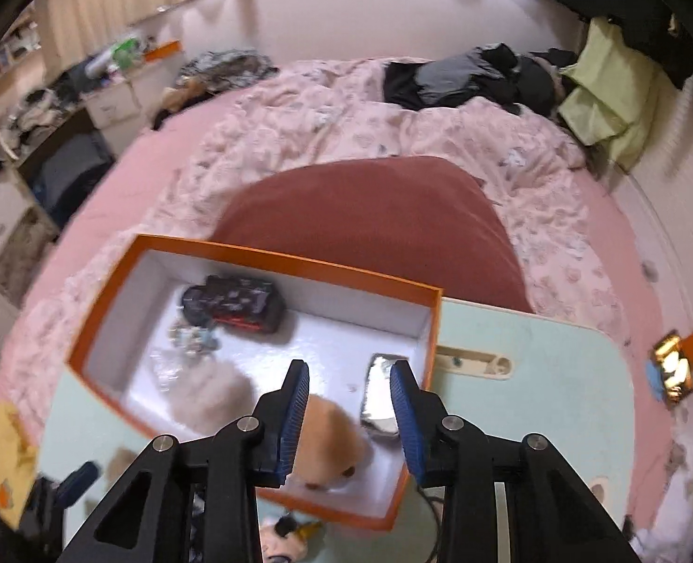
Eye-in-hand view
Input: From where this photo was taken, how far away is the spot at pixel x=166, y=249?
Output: About 20.0 cm
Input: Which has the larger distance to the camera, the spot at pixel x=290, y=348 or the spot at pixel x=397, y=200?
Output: The spot at pixel x=397, y=200
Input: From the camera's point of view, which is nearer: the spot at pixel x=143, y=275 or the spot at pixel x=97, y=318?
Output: The spot at pixel x=97, y=318
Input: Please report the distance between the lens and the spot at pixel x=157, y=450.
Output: About 5.5 cm
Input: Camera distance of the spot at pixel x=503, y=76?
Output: About 66.3 cm
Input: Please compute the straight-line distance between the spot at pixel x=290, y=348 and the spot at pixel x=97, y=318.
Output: About 15.8 cm
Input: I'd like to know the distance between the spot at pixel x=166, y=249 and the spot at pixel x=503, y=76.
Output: About 103.8 cm
